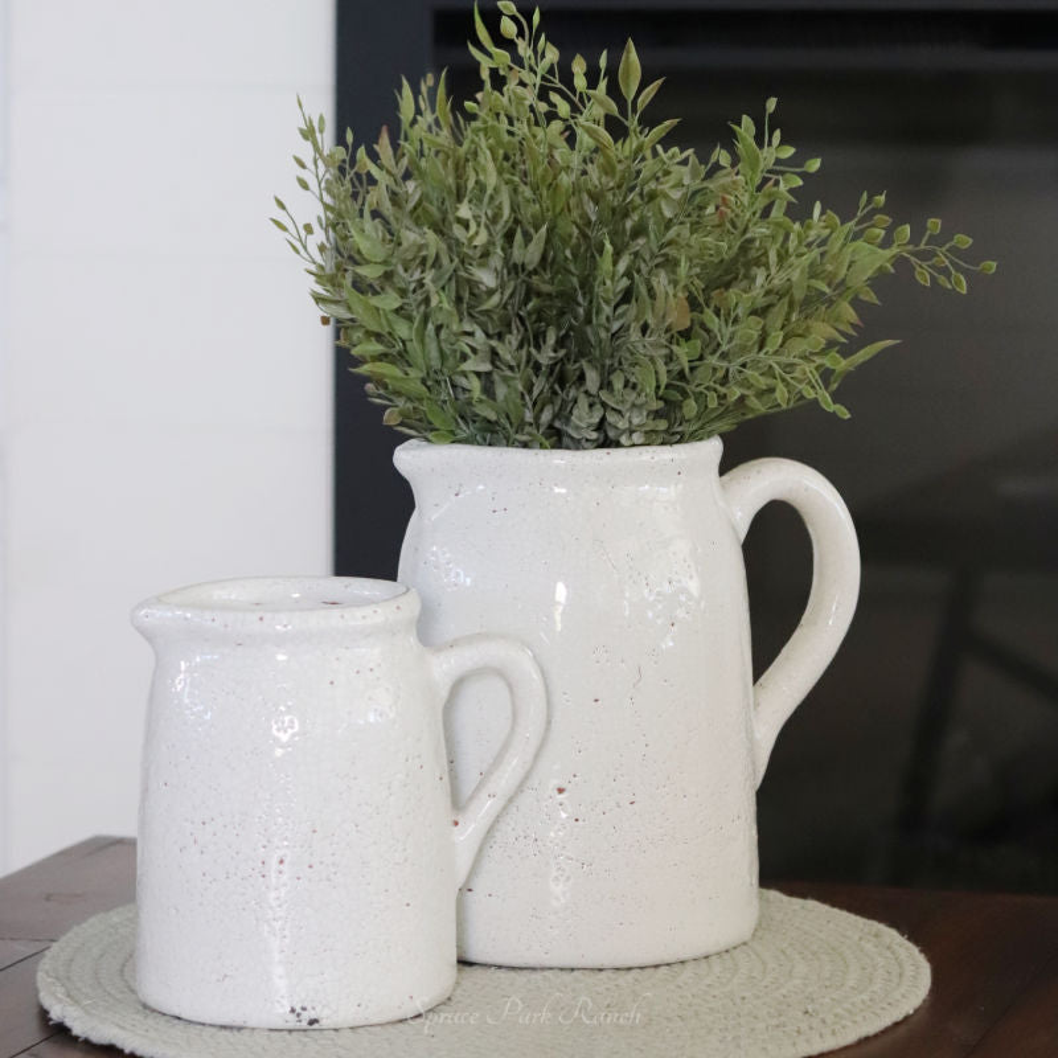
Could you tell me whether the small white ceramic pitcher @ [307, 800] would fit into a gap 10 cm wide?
no
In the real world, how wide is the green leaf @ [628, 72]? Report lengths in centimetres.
1.1 cm wide.
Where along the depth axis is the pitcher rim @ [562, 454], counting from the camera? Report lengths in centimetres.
I'd say 109.9 cm.
